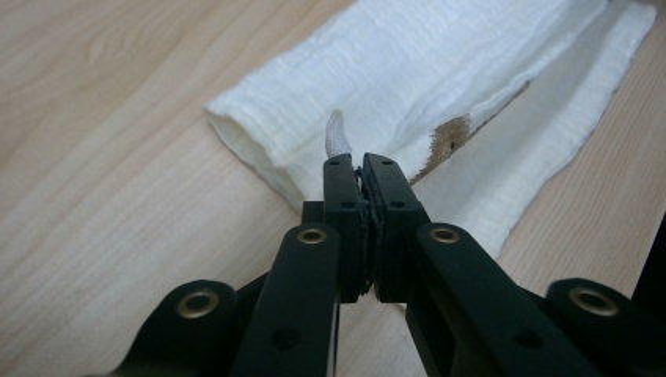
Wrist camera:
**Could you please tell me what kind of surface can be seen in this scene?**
It is a light-coloured surface with a wood-grain pattern.

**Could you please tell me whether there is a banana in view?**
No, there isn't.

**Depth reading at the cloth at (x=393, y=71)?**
Around 19.3 cm

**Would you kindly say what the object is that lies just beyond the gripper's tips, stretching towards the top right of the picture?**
It is a folded white cloth with a brown mark on it.

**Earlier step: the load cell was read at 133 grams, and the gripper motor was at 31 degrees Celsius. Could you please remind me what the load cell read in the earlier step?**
133 grams

